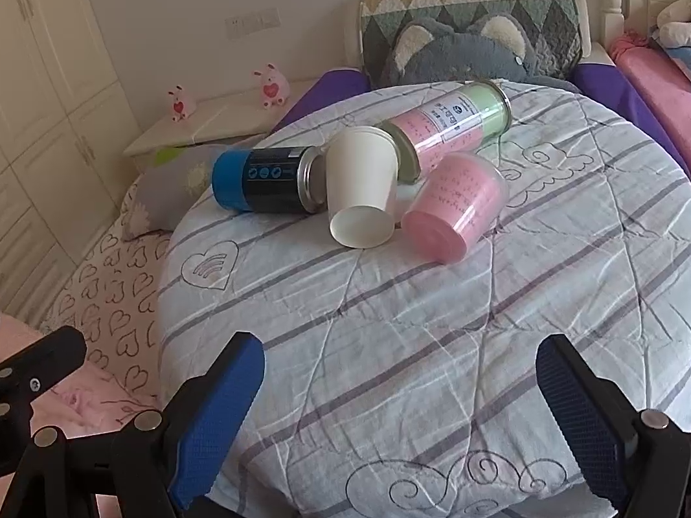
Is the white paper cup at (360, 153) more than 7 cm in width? no
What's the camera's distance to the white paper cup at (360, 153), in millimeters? 331 mm
